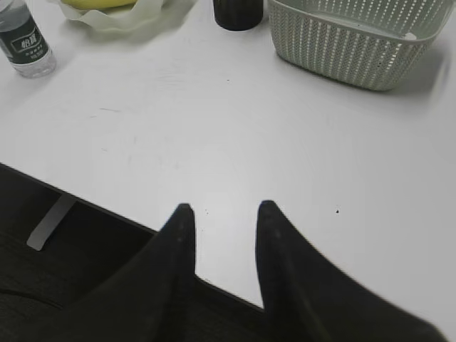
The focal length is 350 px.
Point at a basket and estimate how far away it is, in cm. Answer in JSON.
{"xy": [357, 35], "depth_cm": 37.9}
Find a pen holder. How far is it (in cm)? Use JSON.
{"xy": [237, 13], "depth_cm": 50.5}
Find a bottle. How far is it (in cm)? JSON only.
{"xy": [26, 38], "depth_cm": 45.1}
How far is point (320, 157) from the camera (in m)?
0.392
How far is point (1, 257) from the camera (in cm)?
105.2
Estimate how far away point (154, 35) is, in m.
0.530
